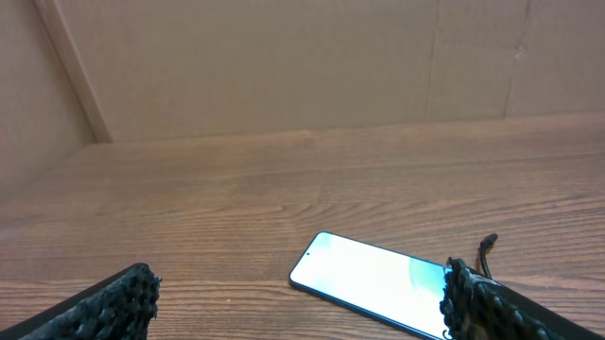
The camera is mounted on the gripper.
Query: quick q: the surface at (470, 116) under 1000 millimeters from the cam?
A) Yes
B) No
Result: A) Yes
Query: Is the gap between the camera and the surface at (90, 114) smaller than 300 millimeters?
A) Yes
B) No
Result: B) No
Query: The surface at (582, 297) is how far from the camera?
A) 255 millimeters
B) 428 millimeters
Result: A) 255 millimeters
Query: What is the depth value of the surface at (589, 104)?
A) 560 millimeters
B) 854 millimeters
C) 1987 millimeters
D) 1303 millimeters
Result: A) 560 millimeters
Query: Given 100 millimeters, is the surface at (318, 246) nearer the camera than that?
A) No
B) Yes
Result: A) No
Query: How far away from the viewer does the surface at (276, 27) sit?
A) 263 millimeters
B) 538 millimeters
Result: B) 538 millimeters
